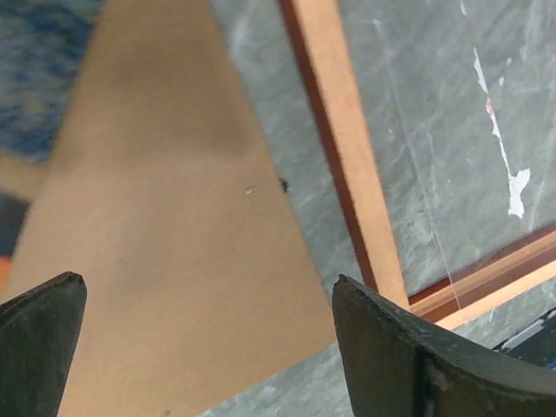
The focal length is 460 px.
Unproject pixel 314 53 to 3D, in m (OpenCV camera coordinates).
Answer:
(0.013, -0.056, 0.172)

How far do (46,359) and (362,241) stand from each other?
15.5 cm

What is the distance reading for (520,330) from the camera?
0.34 meters

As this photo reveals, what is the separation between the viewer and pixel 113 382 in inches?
8.98

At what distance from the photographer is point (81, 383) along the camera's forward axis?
0.724 ft

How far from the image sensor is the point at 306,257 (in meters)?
0.23

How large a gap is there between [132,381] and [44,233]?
3.93 inches

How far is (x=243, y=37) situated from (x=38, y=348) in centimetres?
13.1

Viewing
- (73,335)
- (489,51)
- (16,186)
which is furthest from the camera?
(489,51)

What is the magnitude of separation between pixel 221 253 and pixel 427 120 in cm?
11.5

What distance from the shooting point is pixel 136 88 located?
0.545 feet

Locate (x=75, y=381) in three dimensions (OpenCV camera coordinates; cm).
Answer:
(-10.3, 8.8, 21.8)

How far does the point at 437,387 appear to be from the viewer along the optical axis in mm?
79

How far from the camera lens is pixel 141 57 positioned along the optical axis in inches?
6.38

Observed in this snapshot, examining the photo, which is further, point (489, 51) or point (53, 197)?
point (489, 51)

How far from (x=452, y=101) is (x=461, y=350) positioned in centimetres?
16.4

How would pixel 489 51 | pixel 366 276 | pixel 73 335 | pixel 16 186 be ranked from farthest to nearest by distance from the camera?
pixel 366 276
pixel 489 51
pixel 16 186
pixel 73 335

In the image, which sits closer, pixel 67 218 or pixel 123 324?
pixel 67 218

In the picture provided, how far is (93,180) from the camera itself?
0.18m

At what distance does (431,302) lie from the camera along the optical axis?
0.927 ft

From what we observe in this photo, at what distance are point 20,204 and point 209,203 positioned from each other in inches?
3.02

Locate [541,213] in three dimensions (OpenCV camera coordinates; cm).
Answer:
(15.5, 0.4, 28.9)

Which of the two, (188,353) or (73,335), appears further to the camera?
(188,353)
